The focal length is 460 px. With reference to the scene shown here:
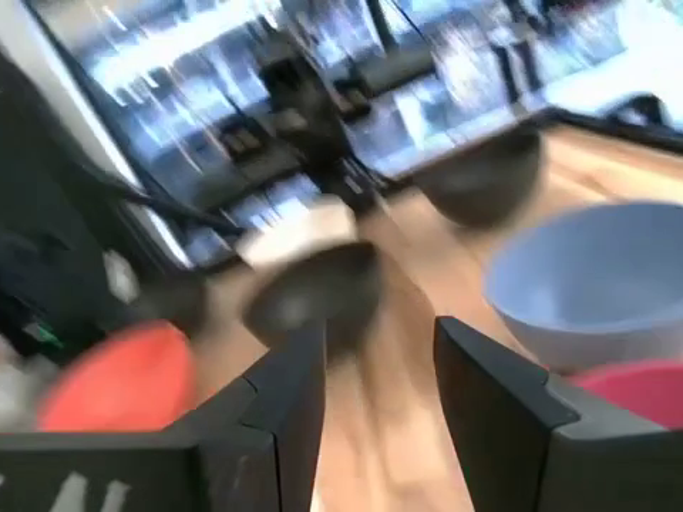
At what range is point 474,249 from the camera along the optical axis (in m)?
0.515

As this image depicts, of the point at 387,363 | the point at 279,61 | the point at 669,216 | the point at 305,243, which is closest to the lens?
the point at 669,216

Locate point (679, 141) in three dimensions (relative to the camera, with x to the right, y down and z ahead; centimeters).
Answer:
(37.4, -12.7, 50.5)

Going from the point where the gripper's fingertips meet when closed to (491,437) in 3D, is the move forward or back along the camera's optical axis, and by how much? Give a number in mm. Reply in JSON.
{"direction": "back", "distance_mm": 34}

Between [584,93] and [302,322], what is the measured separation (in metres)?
3.414

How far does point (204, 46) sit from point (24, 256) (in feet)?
8.411

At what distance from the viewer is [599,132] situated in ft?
2.097

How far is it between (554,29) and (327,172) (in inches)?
79.76

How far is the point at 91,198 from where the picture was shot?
699mm

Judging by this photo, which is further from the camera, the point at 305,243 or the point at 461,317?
the point at 305,243

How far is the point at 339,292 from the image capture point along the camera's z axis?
493 millimetres

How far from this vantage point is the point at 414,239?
0.598 m

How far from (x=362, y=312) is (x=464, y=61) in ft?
10.288

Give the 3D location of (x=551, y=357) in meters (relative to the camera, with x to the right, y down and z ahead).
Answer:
(0.137, 0.066, 0.298)

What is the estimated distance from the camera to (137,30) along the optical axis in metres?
2.818

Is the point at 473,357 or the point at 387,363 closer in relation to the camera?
the point at 473,357

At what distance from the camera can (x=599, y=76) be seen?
3225 millimetres

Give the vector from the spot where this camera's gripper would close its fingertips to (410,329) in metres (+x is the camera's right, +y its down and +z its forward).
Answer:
(0.055, 0.051, 0.329)

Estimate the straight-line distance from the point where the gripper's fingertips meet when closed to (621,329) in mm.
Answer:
195

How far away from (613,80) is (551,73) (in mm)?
449

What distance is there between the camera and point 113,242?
728 mm

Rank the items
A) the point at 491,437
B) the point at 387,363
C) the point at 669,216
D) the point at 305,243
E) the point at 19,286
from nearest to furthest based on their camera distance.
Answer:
the point at 491,437 < the point at 669,216 < the point at 387,363 < the point at 305,243 < the point at 19,286

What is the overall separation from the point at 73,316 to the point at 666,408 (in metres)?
0.869

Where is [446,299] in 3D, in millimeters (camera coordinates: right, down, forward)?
(103, 43, 455)

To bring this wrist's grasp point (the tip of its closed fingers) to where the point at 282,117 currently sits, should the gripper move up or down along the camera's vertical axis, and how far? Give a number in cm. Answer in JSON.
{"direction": "up", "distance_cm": 17.9}

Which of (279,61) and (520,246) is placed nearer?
(520,246)

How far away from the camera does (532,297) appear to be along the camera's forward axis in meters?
0.361
